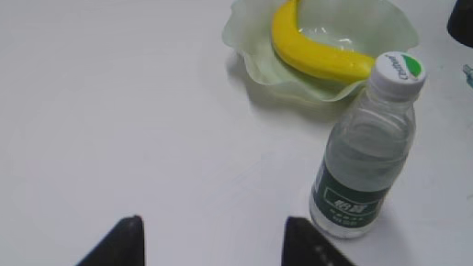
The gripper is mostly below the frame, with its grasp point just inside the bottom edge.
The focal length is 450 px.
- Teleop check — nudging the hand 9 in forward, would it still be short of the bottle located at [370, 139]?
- no
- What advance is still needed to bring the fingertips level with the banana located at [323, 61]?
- Roughly 38.0 cm.
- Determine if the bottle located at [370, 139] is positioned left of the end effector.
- no
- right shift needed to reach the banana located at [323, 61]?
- yes
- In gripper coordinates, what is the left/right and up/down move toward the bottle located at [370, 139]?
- Right: 10.7 cm and down: 3.9 cm.
